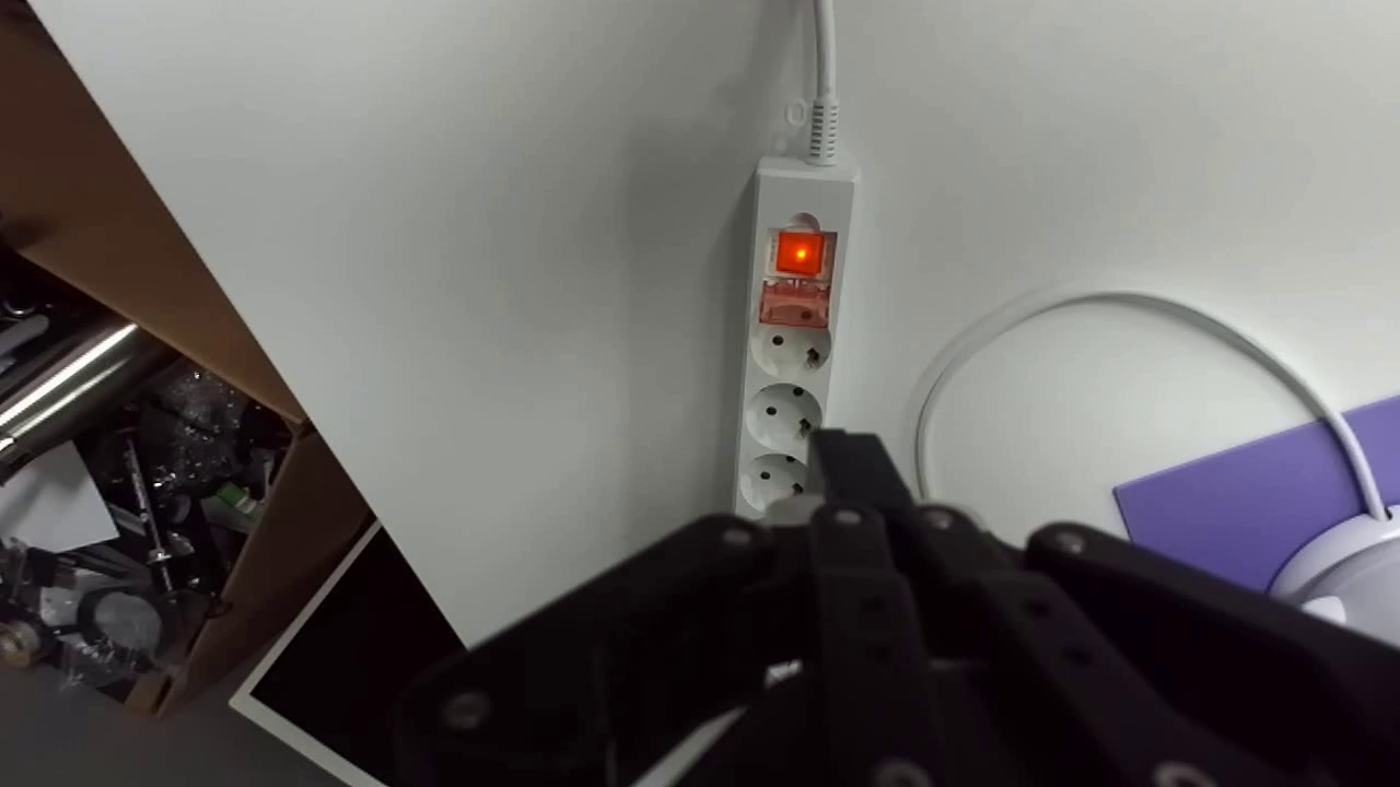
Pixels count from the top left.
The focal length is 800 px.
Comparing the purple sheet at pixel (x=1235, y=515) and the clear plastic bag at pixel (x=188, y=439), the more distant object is the clear plastic bag.
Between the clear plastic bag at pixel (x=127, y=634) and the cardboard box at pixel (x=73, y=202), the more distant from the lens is the clear plastic bag.
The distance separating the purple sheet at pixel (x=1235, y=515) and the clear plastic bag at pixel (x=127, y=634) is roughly 111.9 cm.
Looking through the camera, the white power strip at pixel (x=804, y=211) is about 37.3 cm away.
